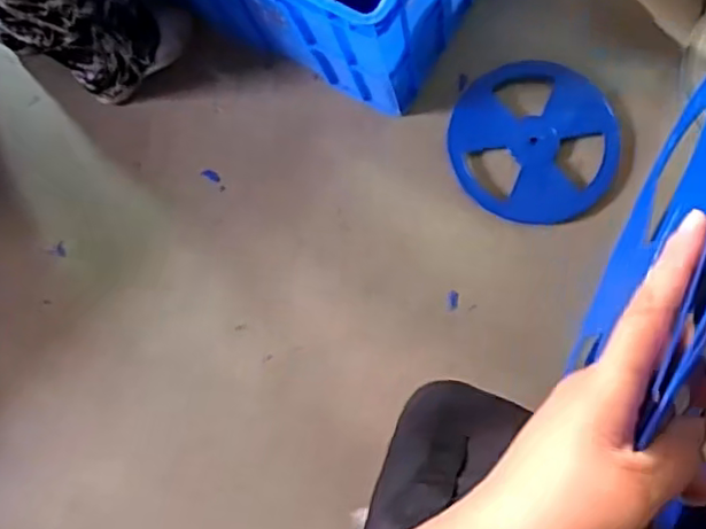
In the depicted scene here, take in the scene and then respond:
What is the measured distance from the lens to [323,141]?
139.7 cm

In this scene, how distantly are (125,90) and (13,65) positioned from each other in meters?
0.22

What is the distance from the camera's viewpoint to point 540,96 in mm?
1318

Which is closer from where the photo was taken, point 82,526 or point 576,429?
point 576,429

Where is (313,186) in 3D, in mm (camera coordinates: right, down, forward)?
(-64, -150, 1398)

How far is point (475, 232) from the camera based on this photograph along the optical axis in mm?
1321

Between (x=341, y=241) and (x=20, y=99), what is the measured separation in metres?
0.66

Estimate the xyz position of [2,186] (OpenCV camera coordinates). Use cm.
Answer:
(-63.9, -15.2, 148.5)

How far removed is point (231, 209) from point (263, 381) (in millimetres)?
321

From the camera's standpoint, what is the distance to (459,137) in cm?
133.5

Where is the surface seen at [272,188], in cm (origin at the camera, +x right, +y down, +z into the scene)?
(-14.1, -14.6, 141.7)

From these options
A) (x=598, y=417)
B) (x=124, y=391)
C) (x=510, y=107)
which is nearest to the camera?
(x=598, y=417)

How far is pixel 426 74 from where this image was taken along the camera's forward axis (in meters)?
1.34

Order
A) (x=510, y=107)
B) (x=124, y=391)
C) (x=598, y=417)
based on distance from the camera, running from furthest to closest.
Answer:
1. (x=124, y=391)
2. (x=510, y=107)
3. (x=598, y=417)

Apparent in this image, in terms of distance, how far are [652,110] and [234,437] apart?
96.6 cm

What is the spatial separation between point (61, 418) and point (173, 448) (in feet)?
0.80

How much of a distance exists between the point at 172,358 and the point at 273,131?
46.6 centimetres

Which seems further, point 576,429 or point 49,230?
point 49,230

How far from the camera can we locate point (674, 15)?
50.73 inches

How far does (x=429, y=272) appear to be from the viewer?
1.33 meters

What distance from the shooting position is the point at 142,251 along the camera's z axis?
1.45 m

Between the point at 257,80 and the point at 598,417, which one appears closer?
the point at 598,417

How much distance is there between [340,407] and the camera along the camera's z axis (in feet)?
4.36
